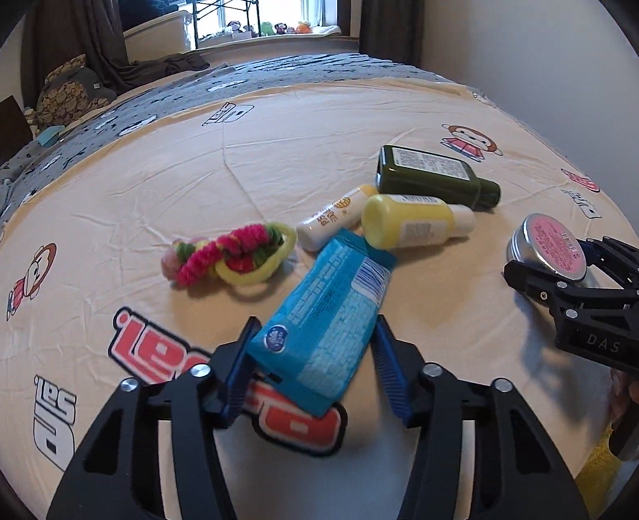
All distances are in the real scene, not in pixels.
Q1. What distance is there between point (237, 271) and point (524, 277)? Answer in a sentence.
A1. The distance is about 17.2 centimeters.

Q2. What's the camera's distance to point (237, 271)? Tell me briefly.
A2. Close to 12.5 centimeters.

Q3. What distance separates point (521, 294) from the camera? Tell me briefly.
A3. Close to 13.0 centimeters.

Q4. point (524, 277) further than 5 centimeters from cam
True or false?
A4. true

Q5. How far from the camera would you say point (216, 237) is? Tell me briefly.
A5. About 16.4 centimeters from the camera.

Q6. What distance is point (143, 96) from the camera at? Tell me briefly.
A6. Roughly 62.9 centimeters from the viewpoint.

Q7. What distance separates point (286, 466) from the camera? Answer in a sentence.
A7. It's 8.1 centimeters away.

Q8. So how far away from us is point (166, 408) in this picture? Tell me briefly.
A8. 6.0 centimeters, roughly.

